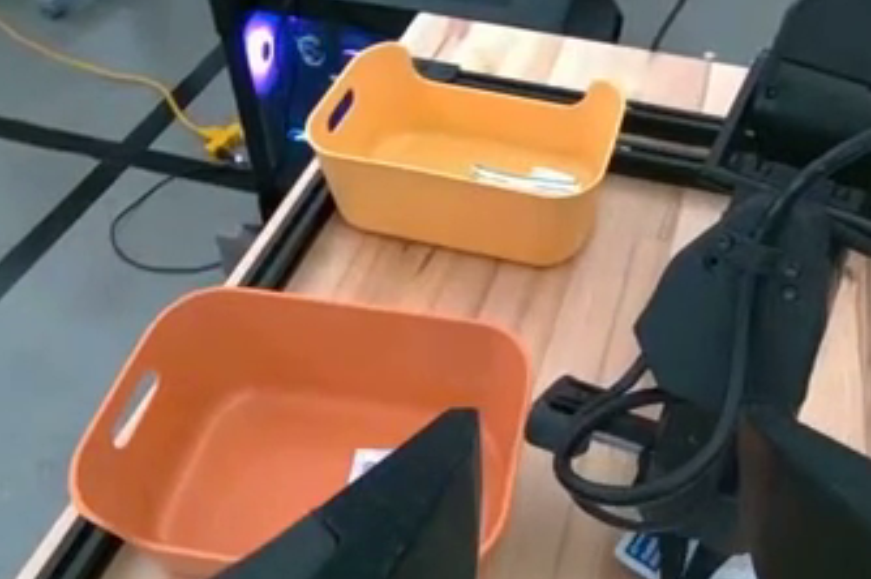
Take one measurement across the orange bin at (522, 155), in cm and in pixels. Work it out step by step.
True size ≈ 21.1 cm
Edges: (309, 121), (601, 180)
Apparent size = √((601 − 309)² + (180 − 121)²) = 298 px
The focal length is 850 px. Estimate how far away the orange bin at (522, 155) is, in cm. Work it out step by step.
Depth = focal length × true size / apparent size = 850 × 21.1 / 298 = 60.2 cm
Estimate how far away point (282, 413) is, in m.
0.50
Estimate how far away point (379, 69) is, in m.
0.63
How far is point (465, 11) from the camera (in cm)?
115.2
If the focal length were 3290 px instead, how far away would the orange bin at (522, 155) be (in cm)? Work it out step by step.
Depth = focal length × true size / apparent size = 3290 × 21.1 / 298 = 232.9 cm
